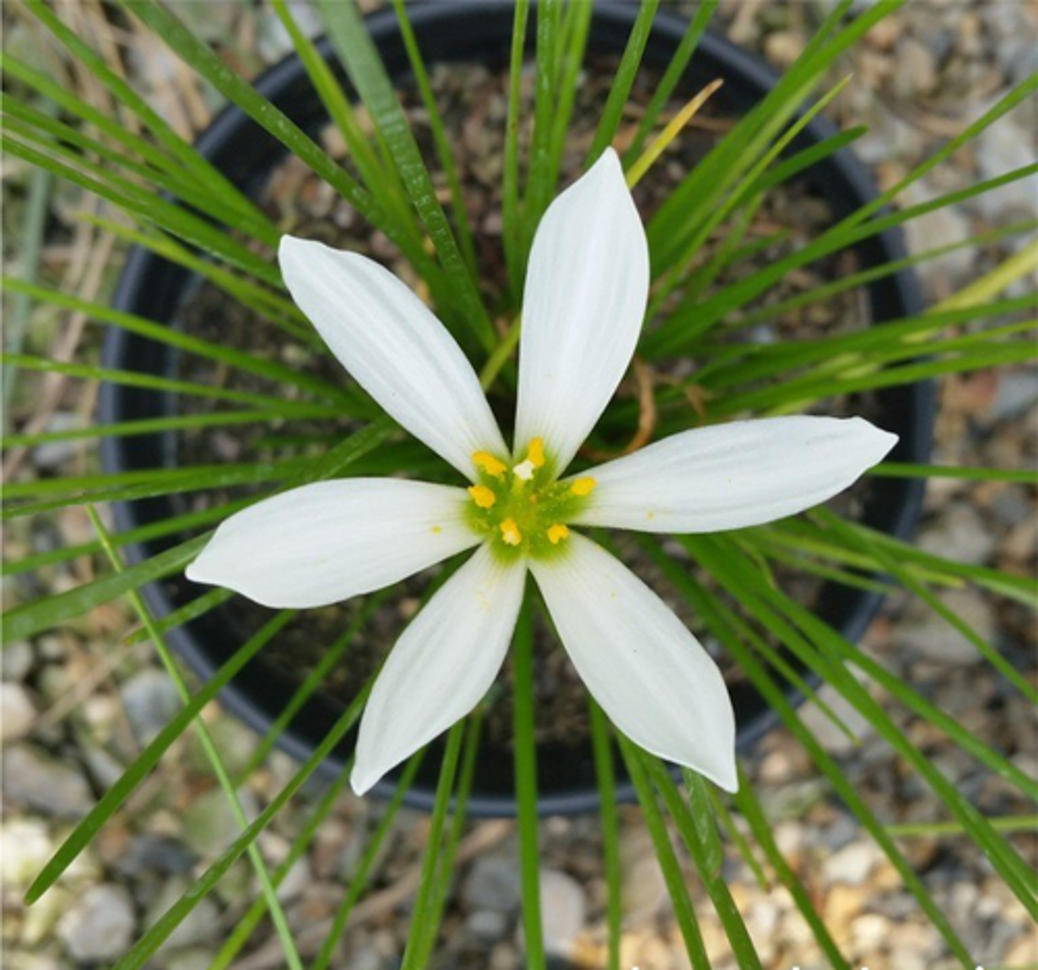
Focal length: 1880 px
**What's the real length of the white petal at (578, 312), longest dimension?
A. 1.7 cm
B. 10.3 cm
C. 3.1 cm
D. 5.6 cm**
C. 3.1 cm

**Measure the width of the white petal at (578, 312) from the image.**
1.1 cm

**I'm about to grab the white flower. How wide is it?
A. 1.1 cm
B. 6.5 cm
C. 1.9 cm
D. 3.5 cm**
B. 6.5 cm

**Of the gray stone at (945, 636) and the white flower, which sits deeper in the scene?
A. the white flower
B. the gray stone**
B. the gray stone

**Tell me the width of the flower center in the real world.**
1.1 cm

